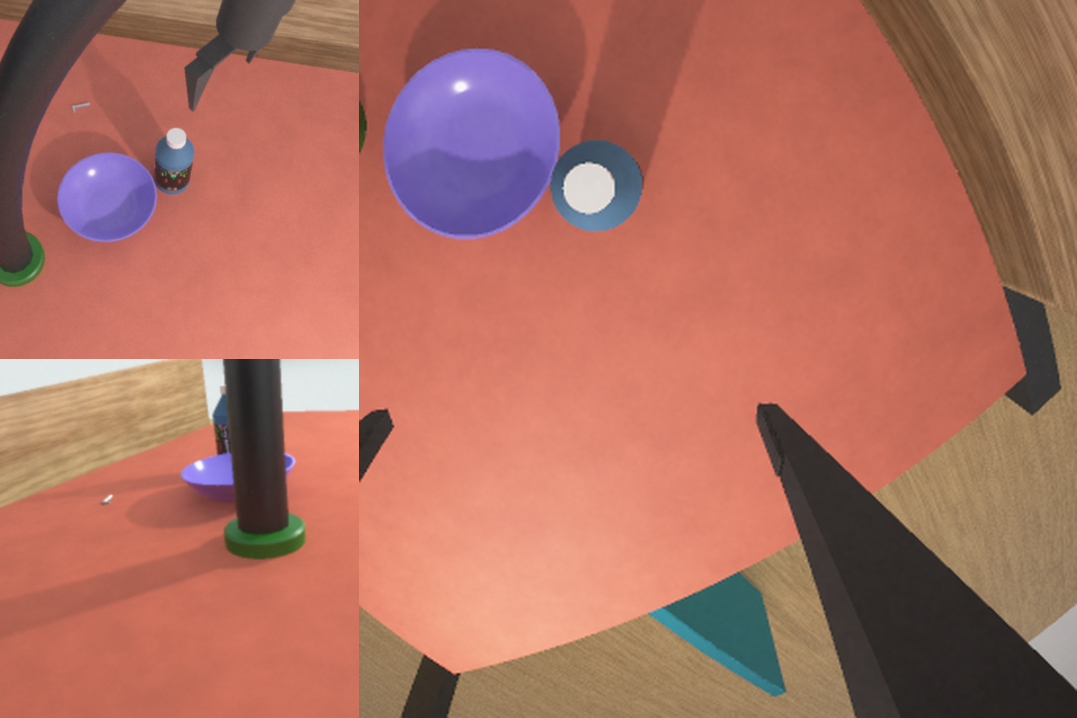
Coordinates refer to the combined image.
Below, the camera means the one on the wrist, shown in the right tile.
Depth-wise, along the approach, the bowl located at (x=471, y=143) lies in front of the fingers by 32 centimetres.
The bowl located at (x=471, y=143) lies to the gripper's left.
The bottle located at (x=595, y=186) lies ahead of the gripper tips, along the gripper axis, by 18 centimetres.
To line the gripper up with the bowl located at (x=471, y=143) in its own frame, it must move 6 centimetres up.
